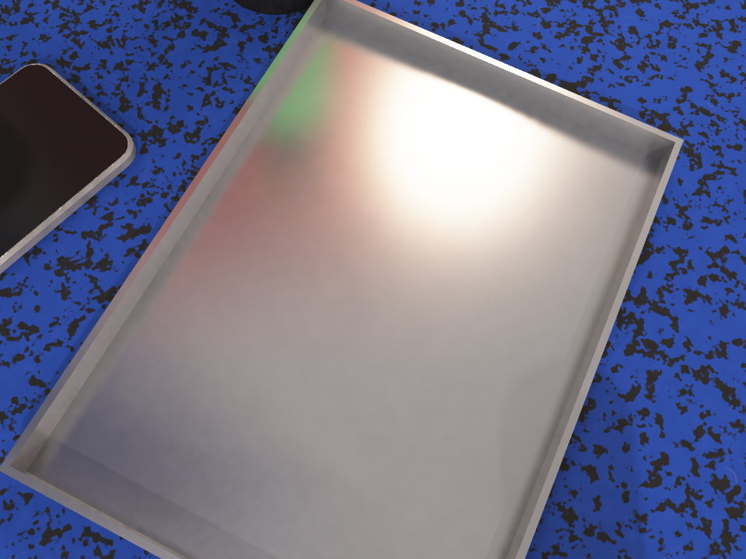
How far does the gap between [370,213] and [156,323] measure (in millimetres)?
105

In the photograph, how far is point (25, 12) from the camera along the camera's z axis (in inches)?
14.48

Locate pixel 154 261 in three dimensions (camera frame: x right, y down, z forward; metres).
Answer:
(-0.092, -0.008, 0.309)

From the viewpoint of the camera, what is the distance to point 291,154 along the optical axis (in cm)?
34.3

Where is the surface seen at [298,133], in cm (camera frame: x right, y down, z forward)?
(-3.5, -6.9, 34.7)

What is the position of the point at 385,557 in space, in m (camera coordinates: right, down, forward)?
(0.005, 0.106, 0.280)

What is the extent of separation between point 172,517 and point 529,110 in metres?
0.245

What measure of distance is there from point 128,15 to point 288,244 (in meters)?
0.153

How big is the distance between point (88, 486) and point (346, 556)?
0.103 m

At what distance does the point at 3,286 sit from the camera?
31.4 centimetres

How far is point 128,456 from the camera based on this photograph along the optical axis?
0.946 ft

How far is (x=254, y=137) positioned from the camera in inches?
13.57

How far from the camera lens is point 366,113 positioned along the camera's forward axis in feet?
1.158

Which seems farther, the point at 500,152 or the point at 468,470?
the point at 500,152

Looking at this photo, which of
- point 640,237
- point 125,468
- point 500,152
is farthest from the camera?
point 500,152

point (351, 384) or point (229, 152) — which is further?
point (229, 152)

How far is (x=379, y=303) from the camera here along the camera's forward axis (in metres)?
0.318

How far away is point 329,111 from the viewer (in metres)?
0.352

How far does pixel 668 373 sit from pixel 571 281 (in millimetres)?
57

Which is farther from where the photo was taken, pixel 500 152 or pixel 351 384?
pixel 500 152

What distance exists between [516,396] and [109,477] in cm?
16.6

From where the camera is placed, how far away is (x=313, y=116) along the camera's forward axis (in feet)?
1.151

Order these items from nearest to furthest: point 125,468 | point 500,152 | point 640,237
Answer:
1. point 125,468
2. point 640,237
3. point 500,152
